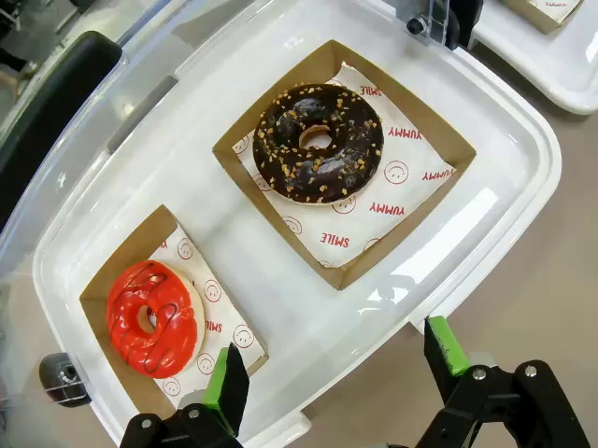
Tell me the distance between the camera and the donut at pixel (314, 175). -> It's 22 cm away.
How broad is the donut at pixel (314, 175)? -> That'd be about 9 cm.
